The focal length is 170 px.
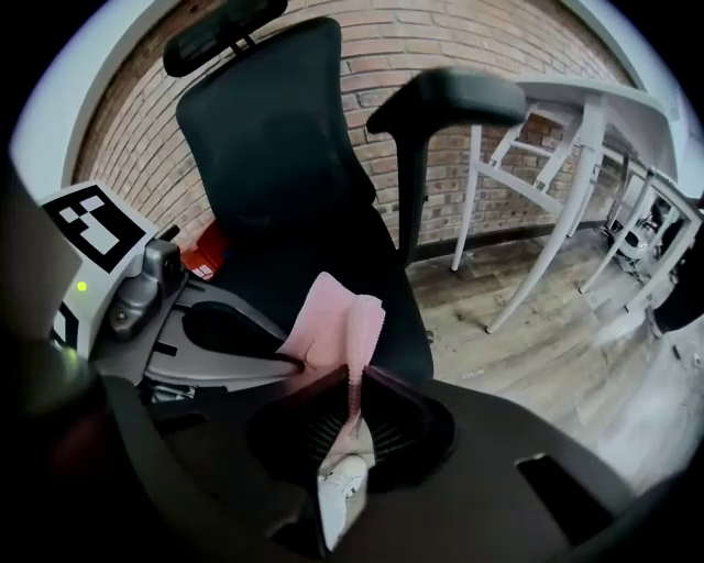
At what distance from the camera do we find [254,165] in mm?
335

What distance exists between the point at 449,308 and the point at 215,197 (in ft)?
3.083

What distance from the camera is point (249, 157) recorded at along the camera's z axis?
319 mm

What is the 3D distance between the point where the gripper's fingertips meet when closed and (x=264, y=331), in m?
0.068

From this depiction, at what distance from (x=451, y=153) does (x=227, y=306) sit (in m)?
0.811

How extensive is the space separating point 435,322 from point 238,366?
698 millimetres

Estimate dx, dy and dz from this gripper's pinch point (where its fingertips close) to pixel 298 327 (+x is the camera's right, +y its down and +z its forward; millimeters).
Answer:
(-38, -17, 21)

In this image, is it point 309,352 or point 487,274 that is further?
point 487,274

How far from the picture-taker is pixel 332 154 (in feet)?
1.123

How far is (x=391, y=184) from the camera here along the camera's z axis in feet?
1.958

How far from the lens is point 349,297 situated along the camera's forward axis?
13.2 centimetres

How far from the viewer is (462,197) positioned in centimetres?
64.0

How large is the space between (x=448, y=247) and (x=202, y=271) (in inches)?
46.70

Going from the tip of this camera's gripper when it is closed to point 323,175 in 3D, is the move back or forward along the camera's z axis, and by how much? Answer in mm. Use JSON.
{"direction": "forward", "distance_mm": 272}

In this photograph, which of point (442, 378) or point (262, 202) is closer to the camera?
point (262, 202)

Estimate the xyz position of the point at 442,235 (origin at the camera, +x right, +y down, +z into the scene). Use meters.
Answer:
(0.458, -0.243, 0.795)

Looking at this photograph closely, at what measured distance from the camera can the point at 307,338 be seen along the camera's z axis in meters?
0.128

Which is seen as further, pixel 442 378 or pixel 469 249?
pixel 469 249

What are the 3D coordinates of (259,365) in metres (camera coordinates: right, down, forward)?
(-0.061, 0.053, 0.091)

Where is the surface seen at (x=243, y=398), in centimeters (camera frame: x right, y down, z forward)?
(-4.4, 4.6, 5.0)

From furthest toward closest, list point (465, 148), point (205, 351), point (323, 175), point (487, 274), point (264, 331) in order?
1. point (487, 274)
2. point (465, 148)
3. point (323, 175)
4. point (264, 331)
5. point (205, 351)

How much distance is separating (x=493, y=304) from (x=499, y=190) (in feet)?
1.831

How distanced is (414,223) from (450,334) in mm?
534

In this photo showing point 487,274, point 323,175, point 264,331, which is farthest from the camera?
point 487,274

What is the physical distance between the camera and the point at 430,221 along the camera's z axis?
73.1 cm

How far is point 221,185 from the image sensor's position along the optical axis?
348 millimetres

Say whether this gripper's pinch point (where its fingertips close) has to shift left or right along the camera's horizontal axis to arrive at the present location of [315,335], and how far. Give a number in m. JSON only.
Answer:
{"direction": "left", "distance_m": 0.025}
